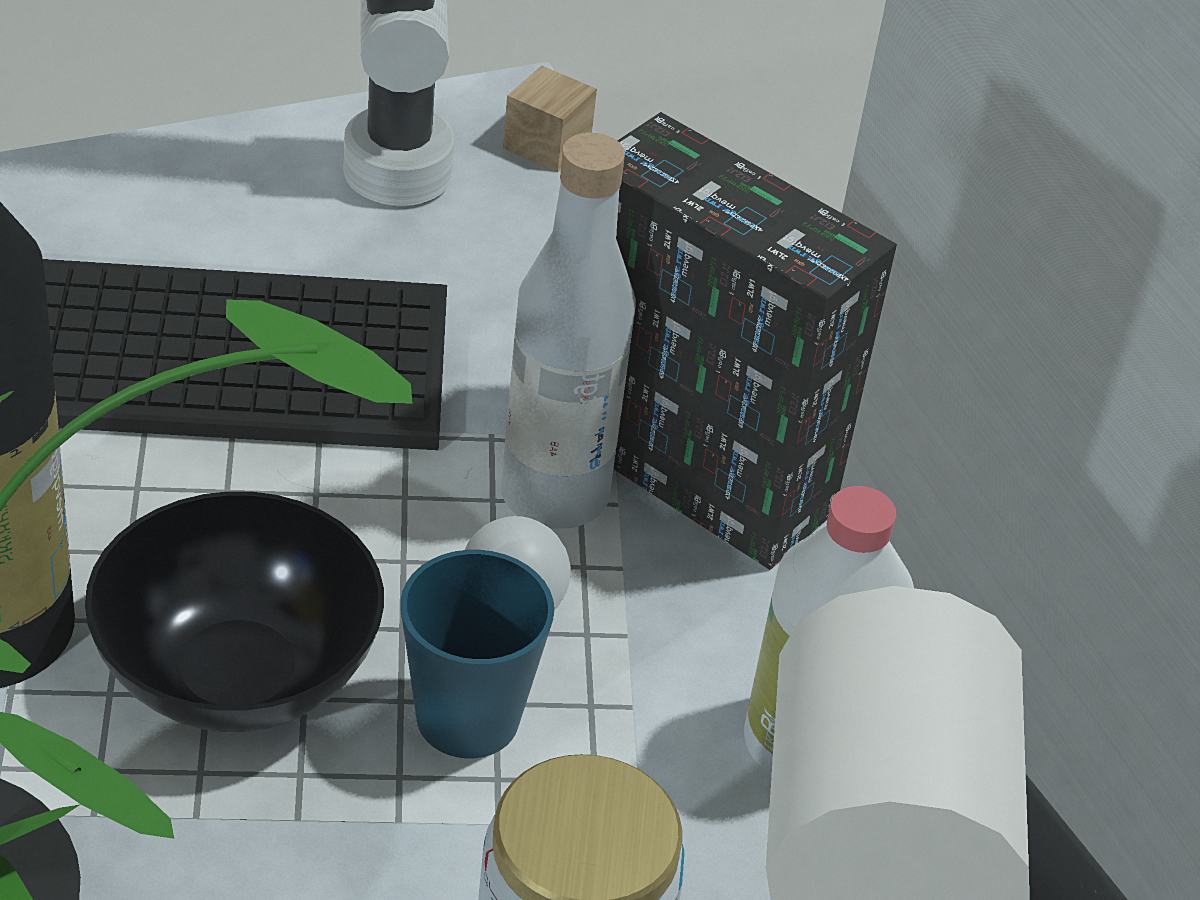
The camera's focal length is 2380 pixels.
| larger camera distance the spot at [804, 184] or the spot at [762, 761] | spot at [804, 184] |
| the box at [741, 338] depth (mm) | 1198 |
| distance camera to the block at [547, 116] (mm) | 1488 |
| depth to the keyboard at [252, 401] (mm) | 1313 |
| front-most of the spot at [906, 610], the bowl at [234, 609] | spot at [906, 610] |
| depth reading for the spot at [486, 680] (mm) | 1112 |
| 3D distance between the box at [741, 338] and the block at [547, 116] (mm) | 344 |
